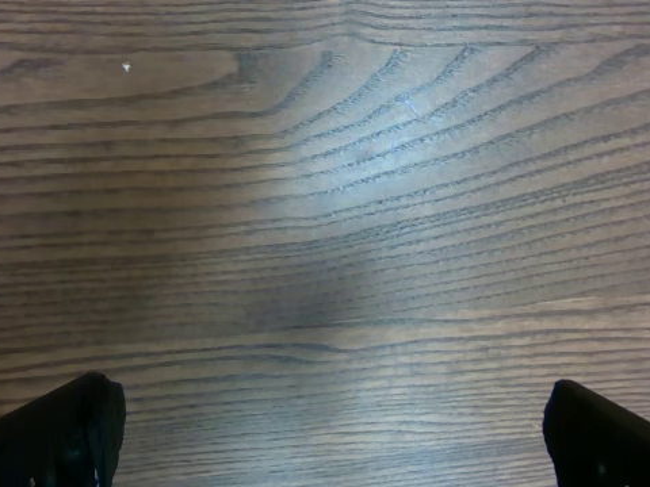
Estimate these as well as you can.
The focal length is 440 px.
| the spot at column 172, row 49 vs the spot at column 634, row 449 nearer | the spot at column 634, row 449 |
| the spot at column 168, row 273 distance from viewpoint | 19.3 centimeters |
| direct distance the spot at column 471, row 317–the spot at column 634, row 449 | 14.4 centimeters |
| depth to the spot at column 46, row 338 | 19.3 centimeters |
